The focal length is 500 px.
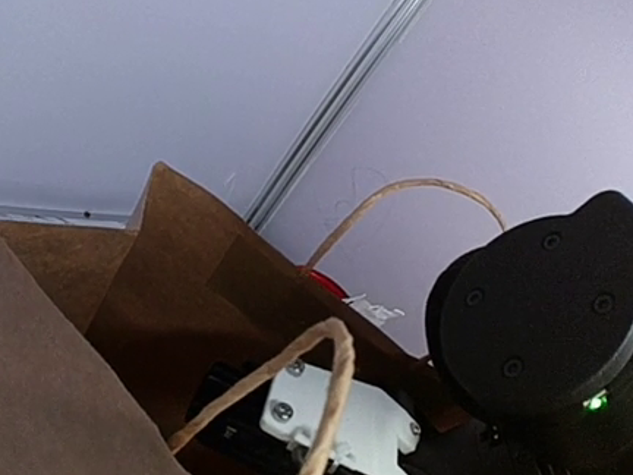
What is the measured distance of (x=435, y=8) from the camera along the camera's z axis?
766 millimetres

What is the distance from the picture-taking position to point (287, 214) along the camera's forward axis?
936 millimetres

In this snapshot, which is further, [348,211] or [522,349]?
[348,211]

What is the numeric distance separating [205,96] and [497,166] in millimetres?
443

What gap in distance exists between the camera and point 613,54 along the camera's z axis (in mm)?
596

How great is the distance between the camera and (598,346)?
10.0cm

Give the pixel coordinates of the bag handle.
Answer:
(345, 362)

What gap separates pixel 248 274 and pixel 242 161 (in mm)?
657

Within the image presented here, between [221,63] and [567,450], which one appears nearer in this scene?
[567,450]

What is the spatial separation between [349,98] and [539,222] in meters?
0.757

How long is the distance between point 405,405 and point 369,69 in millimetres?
726

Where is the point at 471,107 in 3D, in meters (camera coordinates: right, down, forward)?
(0.242, -0.201, 0.730)

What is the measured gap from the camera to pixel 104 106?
59.6 centimetres

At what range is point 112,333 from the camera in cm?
20.8

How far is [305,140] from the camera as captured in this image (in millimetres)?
886

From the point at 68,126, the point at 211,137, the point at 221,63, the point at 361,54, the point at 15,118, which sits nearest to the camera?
the point at 15,118

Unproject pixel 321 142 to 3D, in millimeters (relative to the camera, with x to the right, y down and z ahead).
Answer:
(10, -171, 889)

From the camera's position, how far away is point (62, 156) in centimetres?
60.5
